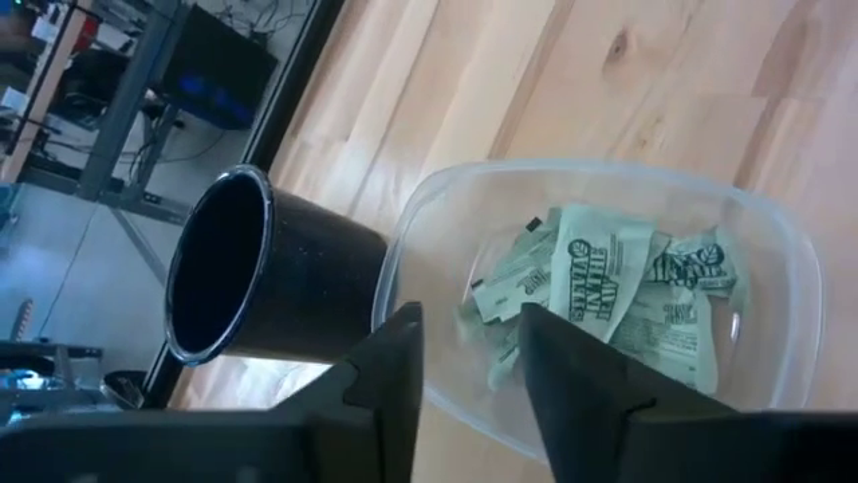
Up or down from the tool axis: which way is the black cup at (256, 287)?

Down

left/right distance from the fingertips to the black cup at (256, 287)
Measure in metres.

Left 0.084 metres

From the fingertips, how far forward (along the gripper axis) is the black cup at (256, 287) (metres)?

Approximately 0.068 metres

